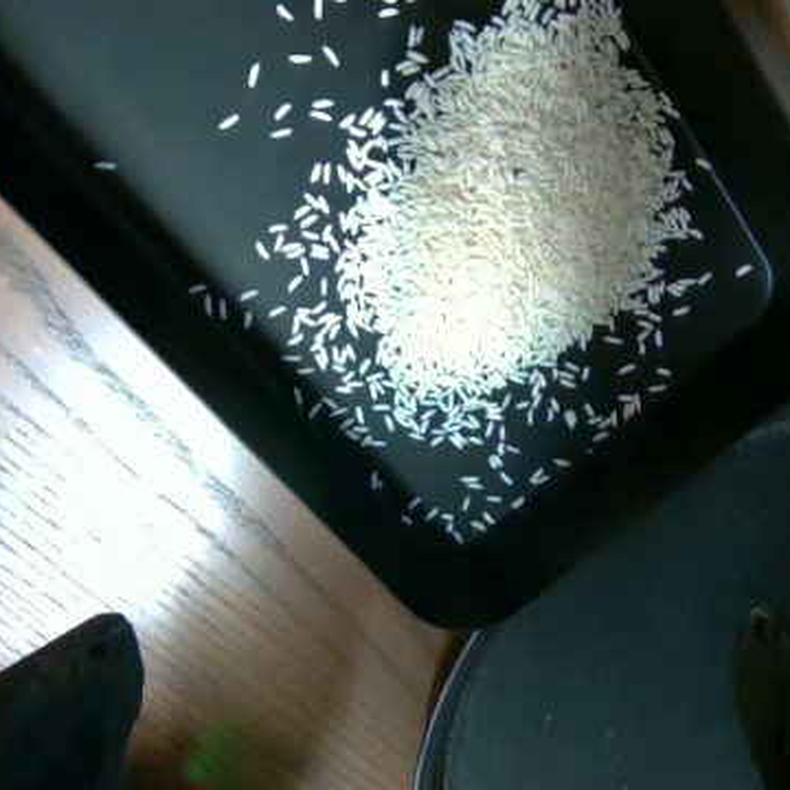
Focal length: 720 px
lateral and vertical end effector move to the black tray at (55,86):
4.6 inches to the left / 2.4 inches up
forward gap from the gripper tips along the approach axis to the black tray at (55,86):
6.4 inches
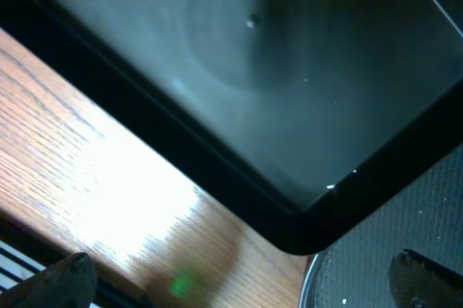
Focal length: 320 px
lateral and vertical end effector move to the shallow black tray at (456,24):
5.2 inches to the right / 2.4 inches up
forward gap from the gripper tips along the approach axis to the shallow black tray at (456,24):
5.4 inches
